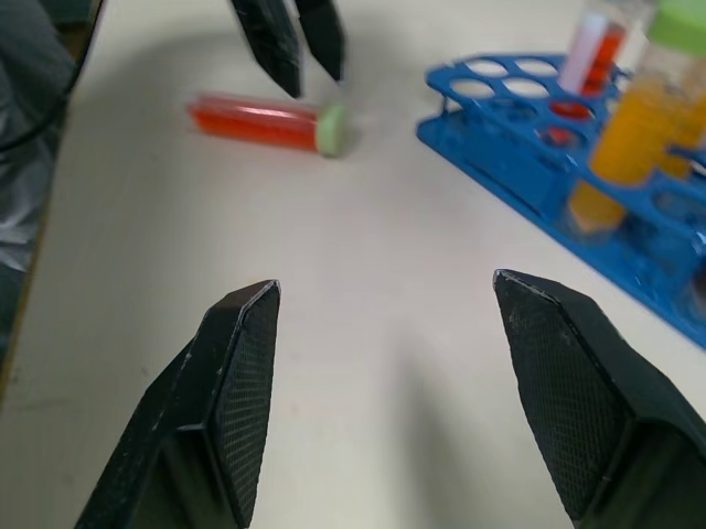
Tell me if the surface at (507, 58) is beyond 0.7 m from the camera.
No

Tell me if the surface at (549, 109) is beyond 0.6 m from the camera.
No

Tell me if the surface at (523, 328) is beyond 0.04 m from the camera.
Yes

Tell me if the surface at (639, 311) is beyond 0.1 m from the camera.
Yes

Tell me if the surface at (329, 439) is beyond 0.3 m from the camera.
No

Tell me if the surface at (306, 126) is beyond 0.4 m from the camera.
No

